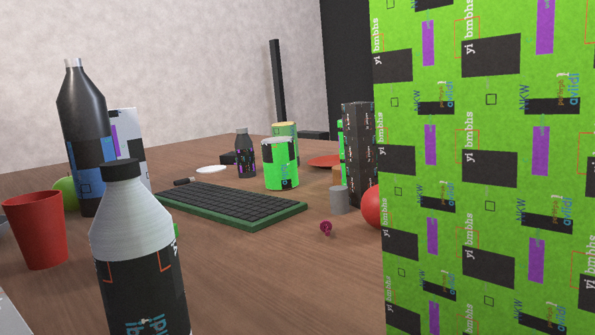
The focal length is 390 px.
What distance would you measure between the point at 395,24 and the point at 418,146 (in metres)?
0.069

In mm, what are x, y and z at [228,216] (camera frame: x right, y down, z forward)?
(-119, 84, 676)

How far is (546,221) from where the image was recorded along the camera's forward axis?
18.6 centimetres

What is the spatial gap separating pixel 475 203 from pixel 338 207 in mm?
461

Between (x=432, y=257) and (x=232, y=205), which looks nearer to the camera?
(x=432, y=257)

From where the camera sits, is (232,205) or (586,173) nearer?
(586,173)

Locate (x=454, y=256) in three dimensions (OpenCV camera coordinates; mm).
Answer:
(90, 51, 225)

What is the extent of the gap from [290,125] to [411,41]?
2.670 ft

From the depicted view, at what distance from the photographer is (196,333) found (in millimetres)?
383

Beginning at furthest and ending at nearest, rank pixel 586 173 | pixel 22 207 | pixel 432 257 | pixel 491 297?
pixel 22 207, pixel 432 257, pixel 491 297, pixel 586 173

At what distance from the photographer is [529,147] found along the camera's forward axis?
0.605ft

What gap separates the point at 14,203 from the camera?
578 mm

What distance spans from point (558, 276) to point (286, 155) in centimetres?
66.6

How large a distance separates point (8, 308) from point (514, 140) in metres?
0.325

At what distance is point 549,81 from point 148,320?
12.55 inches

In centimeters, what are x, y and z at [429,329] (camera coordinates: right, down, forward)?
(8.3, 10.2, 24.9)

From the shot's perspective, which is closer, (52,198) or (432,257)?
(432,257)

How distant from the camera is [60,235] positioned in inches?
22.72

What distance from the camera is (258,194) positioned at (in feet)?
2.561

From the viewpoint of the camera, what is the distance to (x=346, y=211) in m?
0.672

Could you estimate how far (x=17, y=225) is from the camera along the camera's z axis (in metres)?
0.543

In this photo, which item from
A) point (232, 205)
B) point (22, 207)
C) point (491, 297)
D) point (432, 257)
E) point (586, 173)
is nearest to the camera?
point (586, 173)

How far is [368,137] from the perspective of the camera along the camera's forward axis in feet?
2.175
